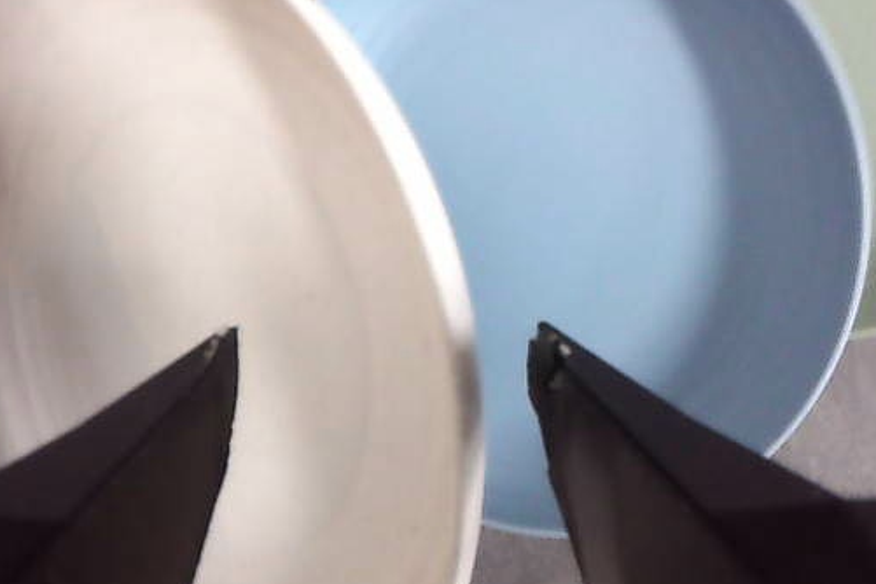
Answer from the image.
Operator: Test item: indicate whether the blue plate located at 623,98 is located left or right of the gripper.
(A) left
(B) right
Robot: (B) right
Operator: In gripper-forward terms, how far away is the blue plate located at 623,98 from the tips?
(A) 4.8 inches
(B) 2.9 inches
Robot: (A) 4.8 inches
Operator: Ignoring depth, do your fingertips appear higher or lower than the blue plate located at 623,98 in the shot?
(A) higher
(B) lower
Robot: (B) lower
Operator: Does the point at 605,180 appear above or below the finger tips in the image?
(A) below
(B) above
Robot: (B) above
